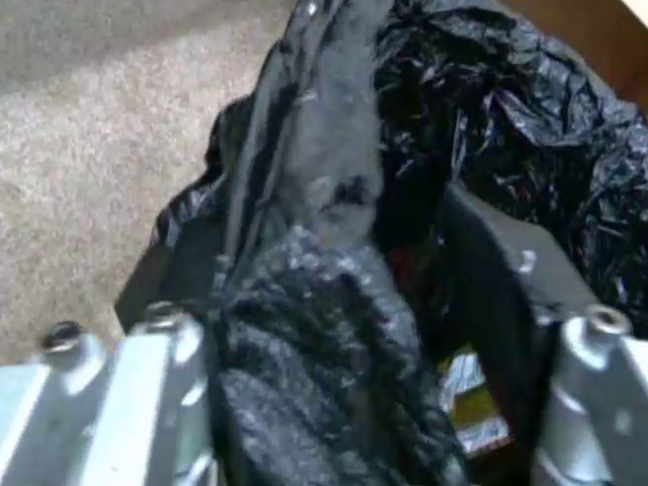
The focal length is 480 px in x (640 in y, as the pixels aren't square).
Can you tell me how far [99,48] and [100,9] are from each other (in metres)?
0.053

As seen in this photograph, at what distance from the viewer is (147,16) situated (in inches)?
21.54

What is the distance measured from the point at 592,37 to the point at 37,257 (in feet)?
2.709

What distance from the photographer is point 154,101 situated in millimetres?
491

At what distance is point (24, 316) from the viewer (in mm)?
330

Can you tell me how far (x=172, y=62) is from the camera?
53.2 cm

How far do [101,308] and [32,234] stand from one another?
0.065 metres

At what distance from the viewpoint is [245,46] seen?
622 millimetres

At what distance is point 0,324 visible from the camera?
320 millimetres

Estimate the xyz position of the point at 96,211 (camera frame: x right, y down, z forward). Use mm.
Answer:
(-189, -19, 395)

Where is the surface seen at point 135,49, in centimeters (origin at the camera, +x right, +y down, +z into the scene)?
(-20.4, -15.6, 51.1)

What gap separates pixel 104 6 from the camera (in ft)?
1.686

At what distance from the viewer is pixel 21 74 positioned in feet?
1.358

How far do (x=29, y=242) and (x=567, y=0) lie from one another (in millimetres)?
829

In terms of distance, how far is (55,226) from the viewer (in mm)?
369

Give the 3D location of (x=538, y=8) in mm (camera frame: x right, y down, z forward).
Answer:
(371, -305, 830)
